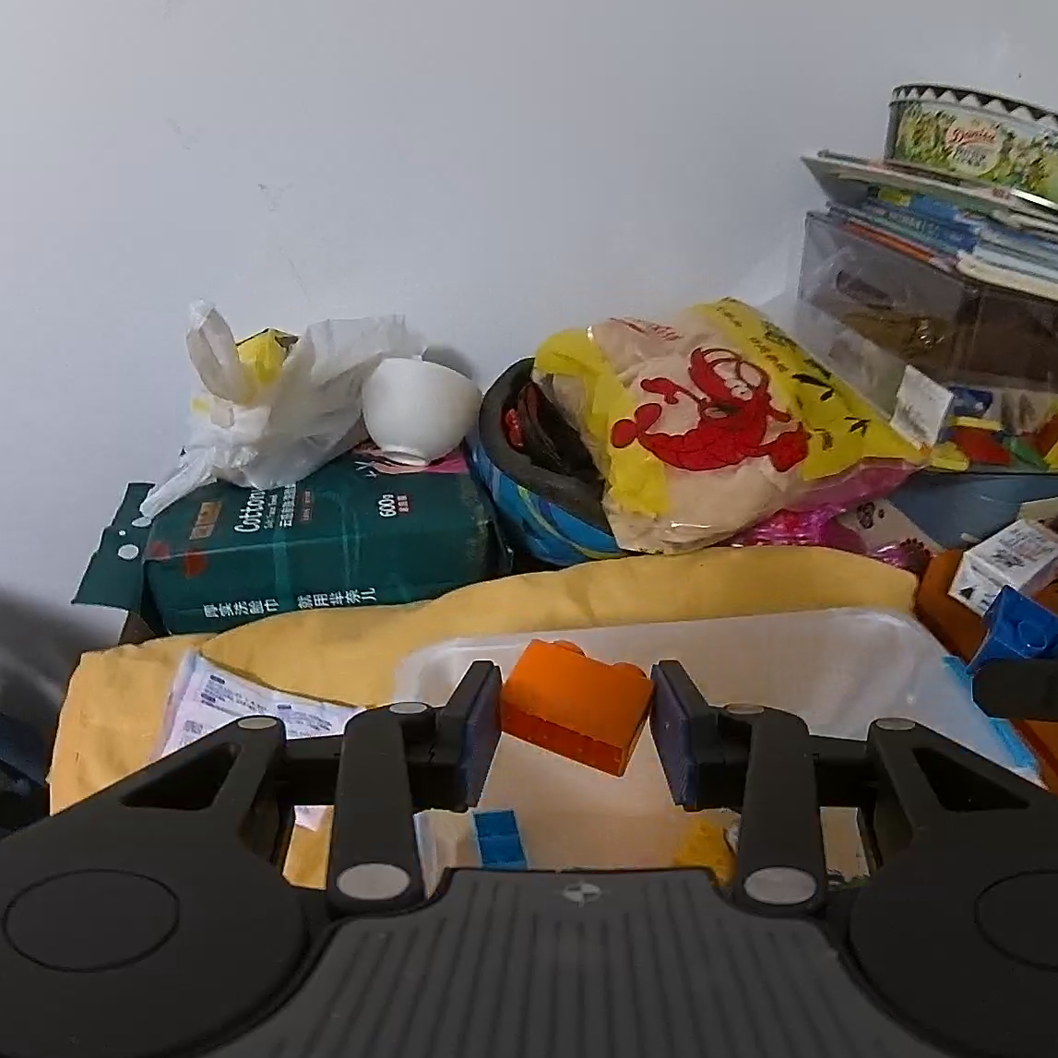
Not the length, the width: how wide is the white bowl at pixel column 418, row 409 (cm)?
9.2cm
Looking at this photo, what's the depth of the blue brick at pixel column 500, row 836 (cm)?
34.8cm
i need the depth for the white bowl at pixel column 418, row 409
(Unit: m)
0.517m
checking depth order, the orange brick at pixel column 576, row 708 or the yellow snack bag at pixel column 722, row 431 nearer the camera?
The orange brick
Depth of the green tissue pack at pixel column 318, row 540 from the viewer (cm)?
46.4cm
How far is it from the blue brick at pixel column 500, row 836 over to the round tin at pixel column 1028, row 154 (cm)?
55.5cm
